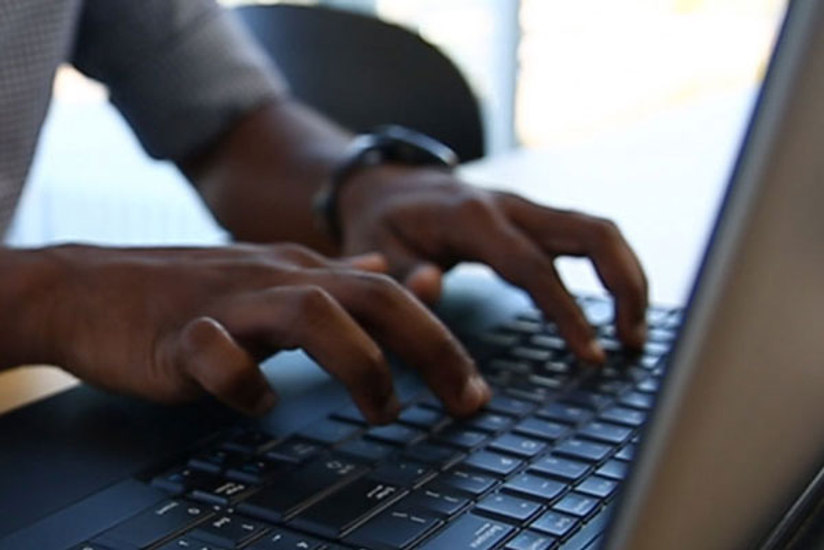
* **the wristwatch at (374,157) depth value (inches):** 33.4
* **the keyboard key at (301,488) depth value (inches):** 22.4
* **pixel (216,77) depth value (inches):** 36.7
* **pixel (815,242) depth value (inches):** 16.8
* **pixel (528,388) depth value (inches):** 25.7
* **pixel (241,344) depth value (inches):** 24.8
